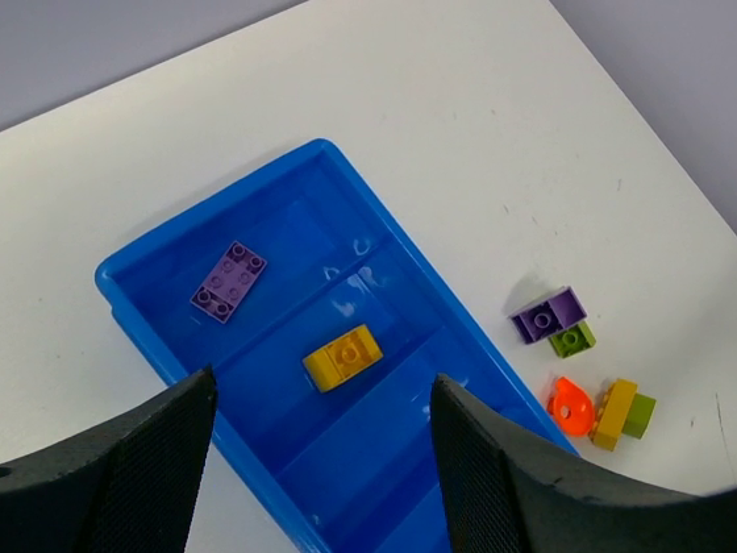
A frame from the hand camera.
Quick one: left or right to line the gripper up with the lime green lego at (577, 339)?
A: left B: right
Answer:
B
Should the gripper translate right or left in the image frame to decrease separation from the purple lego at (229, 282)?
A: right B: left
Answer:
B
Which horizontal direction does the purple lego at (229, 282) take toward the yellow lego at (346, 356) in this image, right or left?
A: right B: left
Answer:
A
